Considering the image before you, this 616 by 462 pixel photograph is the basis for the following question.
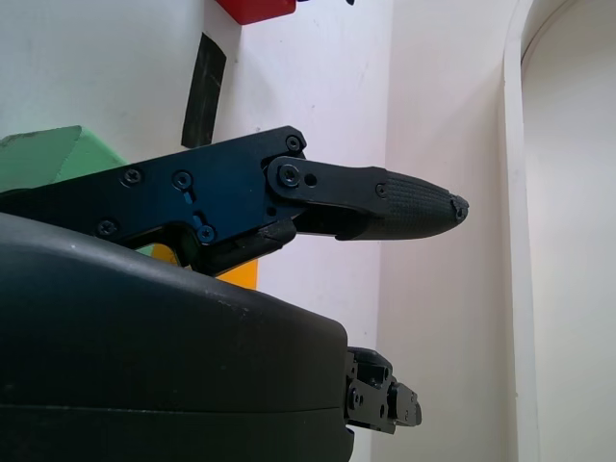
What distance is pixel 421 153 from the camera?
0.835 meters

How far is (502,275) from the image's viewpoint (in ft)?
2.455

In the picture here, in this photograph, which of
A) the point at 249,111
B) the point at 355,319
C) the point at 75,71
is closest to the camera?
the point at 75,71

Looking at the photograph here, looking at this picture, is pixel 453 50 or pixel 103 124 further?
pixel 453 50

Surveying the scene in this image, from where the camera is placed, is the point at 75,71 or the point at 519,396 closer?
the point at 75,71

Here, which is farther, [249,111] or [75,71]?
[249,111]

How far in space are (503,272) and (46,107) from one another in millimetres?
773

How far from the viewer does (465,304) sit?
75.0cm

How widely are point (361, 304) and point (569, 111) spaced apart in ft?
2.162

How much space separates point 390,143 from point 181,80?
66.8cm

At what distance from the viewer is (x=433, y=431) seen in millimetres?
715

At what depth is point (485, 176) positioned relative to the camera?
803mm

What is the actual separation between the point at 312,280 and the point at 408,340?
15.37 inches

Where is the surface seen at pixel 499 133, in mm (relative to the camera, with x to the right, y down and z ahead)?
(395, -213, 812)

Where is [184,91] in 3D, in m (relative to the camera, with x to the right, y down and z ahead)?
(-0.084, -0.089, 0.239)

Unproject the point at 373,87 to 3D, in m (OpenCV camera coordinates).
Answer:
(0.103, -0.259, 0.674)

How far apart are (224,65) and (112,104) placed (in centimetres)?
11.1

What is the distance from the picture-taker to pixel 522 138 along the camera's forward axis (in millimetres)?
737

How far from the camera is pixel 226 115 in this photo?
0.922ft

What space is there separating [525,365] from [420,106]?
0.569m

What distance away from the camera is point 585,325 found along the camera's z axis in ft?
2.359

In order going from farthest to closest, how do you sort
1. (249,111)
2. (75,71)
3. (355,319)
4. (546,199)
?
(546,199)
(355,319)
(249,111)
(75,71)

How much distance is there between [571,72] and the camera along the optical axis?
0.862 m
